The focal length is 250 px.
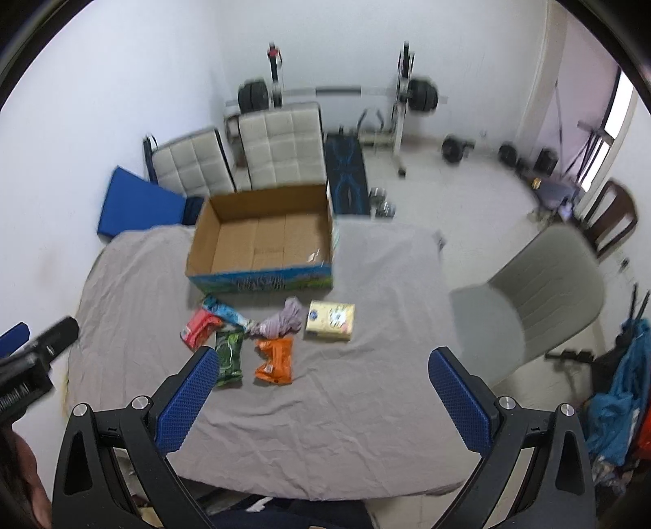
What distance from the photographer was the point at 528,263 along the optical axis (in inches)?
27.96

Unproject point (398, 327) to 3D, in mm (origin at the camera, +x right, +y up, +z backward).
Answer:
(165, -122, -554)

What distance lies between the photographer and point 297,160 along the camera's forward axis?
3.819ft

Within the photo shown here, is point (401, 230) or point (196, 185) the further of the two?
point (196, 185)

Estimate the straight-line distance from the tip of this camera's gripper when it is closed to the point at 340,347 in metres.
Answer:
0.423

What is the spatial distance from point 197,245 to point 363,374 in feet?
1.691

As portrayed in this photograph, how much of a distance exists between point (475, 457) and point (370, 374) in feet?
1.116

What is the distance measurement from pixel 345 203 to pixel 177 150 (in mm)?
1067

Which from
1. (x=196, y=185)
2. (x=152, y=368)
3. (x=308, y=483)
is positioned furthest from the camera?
(x=196, y=185)

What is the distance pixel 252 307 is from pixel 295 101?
1946 mm

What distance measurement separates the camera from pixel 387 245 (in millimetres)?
671

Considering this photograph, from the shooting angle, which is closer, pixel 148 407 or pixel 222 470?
pixel 148 407

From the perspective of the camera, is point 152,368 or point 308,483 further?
point 152,368

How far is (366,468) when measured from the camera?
1.282 ft

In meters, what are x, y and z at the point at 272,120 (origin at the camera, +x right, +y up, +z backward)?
(-0.258, 0.730, -0.993)

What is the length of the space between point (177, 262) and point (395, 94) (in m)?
2.095

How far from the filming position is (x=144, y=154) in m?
0.872

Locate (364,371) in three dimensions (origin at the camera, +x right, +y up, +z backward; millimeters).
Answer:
(80, -207, -504)

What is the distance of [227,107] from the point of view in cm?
168.7

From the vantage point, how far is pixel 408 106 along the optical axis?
1563mm

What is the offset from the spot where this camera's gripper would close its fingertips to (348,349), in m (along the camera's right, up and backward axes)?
(0.045, -0.128, -0.401)

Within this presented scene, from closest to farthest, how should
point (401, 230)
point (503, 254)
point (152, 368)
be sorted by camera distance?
point (152, 368)
point (401, 230)
point (503, 254)

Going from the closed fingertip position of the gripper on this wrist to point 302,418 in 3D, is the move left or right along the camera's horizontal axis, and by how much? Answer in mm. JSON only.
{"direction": "left", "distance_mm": 52}

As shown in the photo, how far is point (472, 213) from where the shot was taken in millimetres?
1684

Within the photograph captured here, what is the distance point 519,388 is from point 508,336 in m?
0.583

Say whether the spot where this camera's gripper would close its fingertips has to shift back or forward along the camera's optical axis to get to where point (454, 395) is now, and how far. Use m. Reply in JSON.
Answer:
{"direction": "back", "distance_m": 0.042}

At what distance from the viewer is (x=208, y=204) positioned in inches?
25.28
